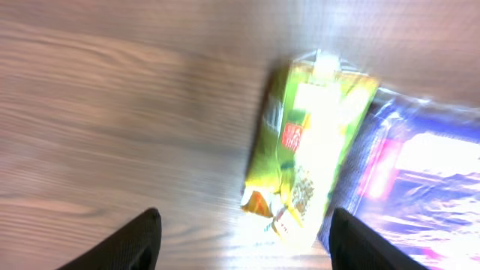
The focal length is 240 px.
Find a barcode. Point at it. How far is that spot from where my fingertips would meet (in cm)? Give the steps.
Where the fingertips would meet: at (238, 222), depth ~ 9.5 cm
Barcode: at (274, 108), depth ~ 16.0 cm
Ahead = object depth - fingertip depth = 16.0 - 9.5 = 6.5 cm
Right of the fingertips ~ 2.3 cm
Down from the fingertips ~ -5.2 cm
Total distance = sqrt(ahead**2 + right**2 + down**2) = sqrt(6.5**2 + 2.3**2 + (-5.2)**2) = 8.6 cm
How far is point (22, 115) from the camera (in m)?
0.209
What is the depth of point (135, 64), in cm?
18.6
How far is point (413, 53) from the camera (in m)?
0.167
